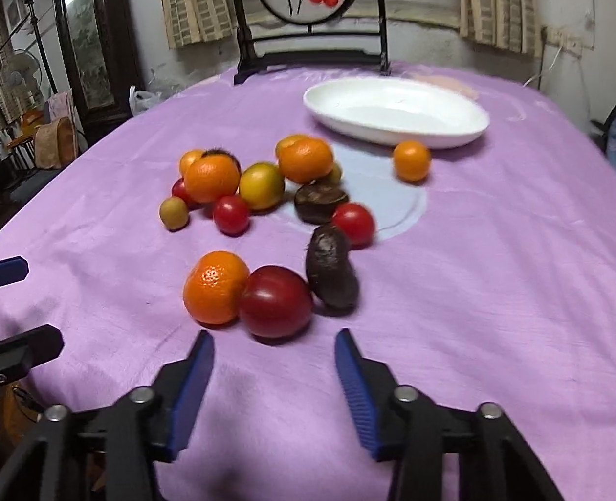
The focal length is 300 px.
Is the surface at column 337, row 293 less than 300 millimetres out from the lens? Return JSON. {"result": true}
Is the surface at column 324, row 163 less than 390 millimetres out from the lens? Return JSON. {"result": true}
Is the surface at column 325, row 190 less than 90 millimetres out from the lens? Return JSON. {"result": false}
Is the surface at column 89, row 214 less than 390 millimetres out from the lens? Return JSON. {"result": true}
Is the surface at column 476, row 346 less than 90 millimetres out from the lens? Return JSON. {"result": false}
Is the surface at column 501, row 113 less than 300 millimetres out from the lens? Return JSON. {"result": false}
